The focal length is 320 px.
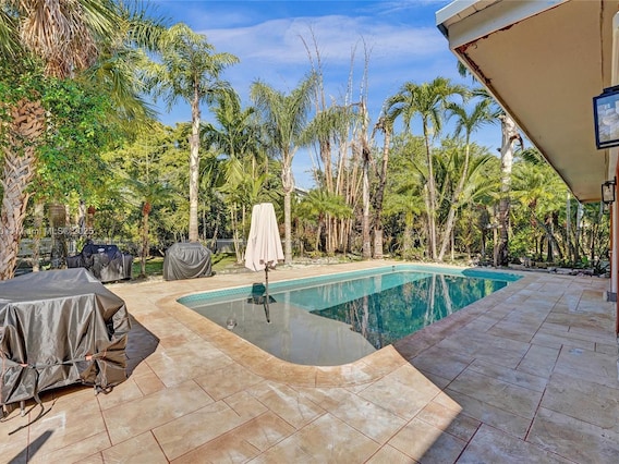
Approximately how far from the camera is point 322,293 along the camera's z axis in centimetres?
972

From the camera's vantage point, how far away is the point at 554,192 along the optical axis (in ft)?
38.2

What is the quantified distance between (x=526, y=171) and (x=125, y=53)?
14.4m

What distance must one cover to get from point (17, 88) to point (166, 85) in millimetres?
6064

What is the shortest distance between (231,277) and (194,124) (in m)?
5.95

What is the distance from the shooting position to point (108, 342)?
3.19 meters

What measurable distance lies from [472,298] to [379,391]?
7.11 meters

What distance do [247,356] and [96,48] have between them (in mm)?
7719

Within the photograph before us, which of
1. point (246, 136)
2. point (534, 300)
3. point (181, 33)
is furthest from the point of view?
point (246, 136)

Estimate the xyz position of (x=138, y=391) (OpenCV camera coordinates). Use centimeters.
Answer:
(-180, 168, 330)

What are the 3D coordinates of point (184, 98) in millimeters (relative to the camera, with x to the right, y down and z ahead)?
(-4767, -5093, 11952)

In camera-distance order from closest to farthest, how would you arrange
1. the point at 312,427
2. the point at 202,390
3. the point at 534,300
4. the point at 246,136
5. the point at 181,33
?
the point at 312,427 < the point at 202,390 < the point at 534,300 < the point at 181,33 < the point at 246,136

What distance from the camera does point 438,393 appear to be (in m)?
3.30

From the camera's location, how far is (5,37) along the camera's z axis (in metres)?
5.99

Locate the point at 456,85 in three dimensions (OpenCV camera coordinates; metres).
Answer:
(5.85, -5.87, 12.78)

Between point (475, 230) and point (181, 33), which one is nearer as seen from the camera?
point (181, 33)

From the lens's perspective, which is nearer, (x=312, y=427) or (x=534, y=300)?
(x=312, y=427)

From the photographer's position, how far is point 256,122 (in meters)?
14.5

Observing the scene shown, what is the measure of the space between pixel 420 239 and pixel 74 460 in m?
17.0

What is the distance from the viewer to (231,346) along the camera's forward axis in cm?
456

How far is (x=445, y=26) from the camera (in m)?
1.87

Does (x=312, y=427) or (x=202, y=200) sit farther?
(x=202, y=200)

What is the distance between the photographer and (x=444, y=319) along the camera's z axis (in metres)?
5.84
